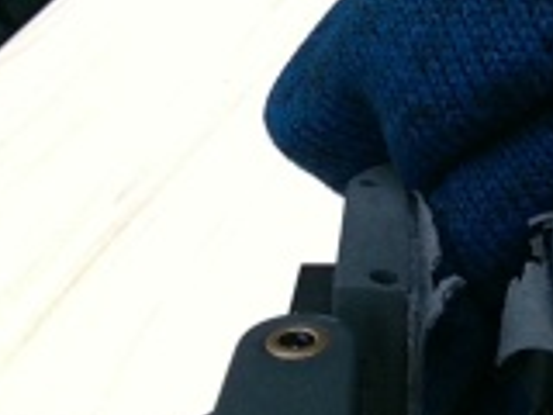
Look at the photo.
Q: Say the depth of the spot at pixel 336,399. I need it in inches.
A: 2.5 inches
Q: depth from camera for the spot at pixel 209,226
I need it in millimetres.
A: 306 millimetres
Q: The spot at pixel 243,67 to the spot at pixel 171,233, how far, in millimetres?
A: 92 millimetres
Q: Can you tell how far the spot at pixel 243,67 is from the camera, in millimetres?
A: 356 millimetres
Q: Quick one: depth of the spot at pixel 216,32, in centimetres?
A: 38.3 centimetres
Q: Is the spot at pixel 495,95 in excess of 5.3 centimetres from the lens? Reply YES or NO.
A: YES
